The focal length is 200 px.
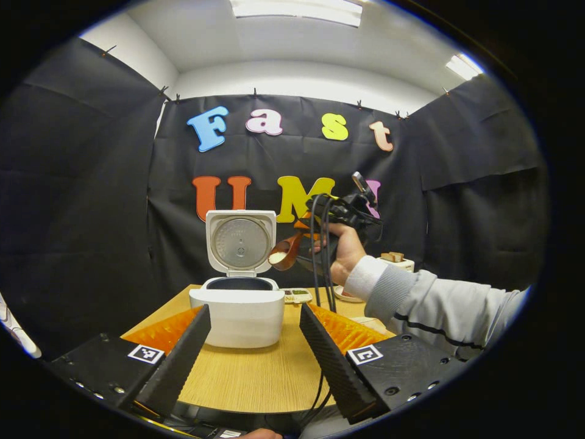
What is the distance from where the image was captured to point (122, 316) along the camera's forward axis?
569 millimetres

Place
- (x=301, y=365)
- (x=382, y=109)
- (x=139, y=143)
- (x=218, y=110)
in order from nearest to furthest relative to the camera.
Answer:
(x=301, y=365)
(x=139, y=143)
(x=218, y=110)
(x=382, y=109)

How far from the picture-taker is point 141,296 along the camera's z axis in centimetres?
75.4

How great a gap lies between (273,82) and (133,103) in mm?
994

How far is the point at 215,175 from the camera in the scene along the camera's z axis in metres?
1.013

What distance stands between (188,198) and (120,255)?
52.2 centimetres

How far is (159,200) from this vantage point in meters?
0.911

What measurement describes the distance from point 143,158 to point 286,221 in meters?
0.943

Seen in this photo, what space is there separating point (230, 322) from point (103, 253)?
2.422 ft

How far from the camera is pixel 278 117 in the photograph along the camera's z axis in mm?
1085

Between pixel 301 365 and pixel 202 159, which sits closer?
pixel 301 365

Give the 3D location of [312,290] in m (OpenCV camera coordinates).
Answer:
(0.106, 0.392, 0.896)

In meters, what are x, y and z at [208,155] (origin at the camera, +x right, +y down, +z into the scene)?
(-0.481, -0.434, 1.005)

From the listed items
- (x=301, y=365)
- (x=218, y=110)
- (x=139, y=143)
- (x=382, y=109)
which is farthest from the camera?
(x=382, y=109)

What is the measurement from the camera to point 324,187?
113.7cm

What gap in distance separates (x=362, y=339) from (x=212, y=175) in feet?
3.629

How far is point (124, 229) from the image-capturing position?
700 mm

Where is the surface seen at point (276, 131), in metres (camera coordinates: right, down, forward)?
(-0.082, -0.613, 1.081)

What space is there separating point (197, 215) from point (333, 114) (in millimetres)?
1154

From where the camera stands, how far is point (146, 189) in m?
0.865

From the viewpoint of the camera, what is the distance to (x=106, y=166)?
557 millimetres

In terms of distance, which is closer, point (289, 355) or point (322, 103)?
point (289, 355)
